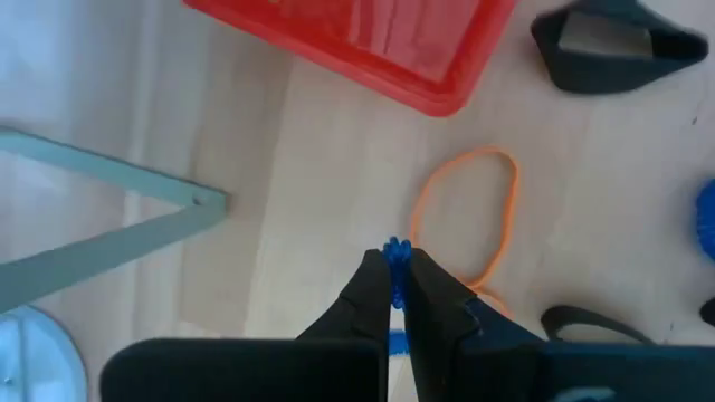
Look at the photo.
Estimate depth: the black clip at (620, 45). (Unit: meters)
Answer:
approx. 0.133 m
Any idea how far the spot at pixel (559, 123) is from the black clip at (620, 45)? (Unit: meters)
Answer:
approx. 0.035 m
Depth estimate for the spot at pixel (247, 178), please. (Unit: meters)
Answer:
approx. 0.200 m
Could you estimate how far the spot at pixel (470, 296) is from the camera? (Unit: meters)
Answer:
approx. 0.075 m
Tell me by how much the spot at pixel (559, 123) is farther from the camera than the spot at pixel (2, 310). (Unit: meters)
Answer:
approx. 0.051 m
